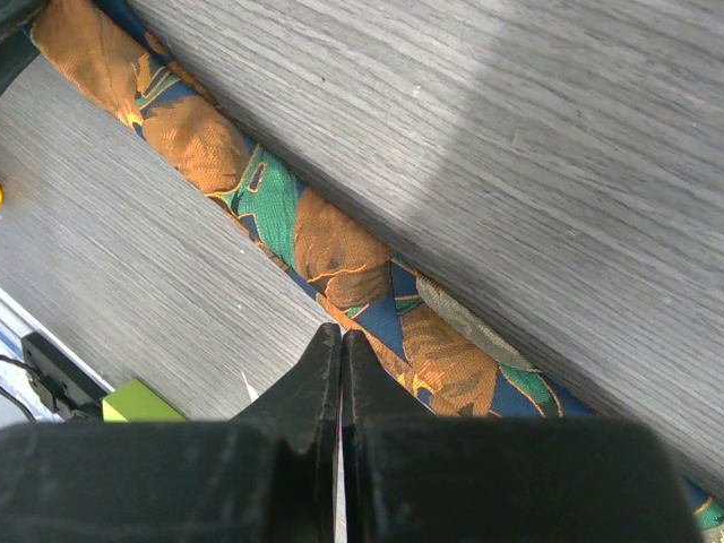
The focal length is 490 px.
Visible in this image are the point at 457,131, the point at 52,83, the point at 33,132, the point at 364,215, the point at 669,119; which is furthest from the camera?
the point at 33,132

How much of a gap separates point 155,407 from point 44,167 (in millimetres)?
151

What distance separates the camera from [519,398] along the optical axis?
14.8cm

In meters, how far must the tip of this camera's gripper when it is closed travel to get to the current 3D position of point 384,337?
0.020

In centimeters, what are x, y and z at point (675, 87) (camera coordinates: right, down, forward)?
(6.9, -4.0, 10.9)

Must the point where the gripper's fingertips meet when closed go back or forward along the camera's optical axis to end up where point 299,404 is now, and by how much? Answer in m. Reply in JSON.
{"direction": "back", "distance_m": 0.063}

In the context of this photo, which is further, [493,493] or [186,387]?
[186,387]

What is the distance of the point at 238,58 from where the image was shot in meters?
0.164

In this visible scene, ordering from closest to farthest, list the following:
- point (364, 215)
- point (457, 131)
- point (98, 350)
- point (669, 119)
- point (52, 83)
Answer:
point (669, 119) < point (457, 131) < point (364, 215) < point (52, 83) < point (98, 350)

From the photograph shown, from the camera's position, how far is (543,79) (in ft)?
0.397

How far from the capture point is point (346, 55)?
0.144 metres

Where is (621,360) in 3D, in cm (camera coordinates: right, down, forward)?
(7.5, 2.6, 14.1)

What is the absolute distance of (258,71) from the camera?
0.531 ft

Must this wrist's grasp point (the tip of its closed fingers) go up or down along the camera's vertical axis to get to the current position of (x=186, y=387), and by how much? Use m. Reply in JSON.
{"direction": "down", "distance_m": 0.047}

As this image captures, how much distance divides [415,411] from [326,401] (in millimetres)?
16

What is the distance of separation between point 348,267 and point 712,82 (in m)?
0.106

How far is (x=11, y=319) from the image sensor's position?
1.235 ft

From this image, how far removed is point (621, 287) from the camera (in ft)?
0.435

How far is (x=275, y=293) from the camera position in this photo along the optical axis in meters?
0.205

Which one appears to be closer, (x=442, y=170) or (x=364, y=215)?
(x=442, y=170)

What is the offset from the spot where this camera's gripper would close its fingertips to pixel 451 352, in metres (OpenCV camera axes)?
(0.035, 0.006, 0.007)

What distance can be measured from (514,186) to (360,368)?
0.068 meters

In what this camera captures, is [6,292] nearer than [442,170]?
No

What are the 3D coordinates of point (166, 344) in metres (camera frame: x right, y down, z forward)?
(-0.109, 0.041, 0.270)

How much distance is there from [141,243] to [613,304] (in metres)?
0.208

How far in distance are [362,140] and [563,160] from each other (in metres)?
0.059

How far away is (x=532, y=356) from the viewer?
6.13 inches
